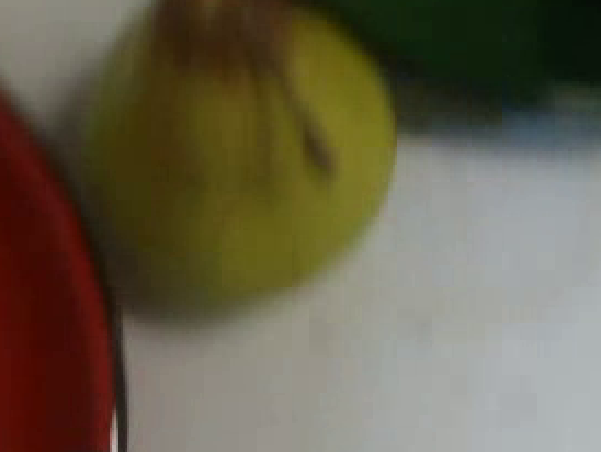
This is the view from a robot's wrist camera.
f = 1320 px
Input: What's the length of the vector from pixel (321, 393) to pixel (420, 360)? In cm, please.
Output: 2.9 cm
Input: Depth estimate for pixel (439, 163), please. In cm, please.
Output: 38.1 cm
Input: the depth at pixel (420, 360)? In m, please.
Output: 0.366 m
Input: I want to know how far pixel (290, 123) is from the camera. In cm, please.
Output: 29.2 cm
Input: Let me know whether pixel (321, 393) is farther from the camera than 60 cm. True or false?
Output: false
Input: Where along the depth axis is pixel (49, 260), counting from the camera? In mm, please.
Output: 326 mm
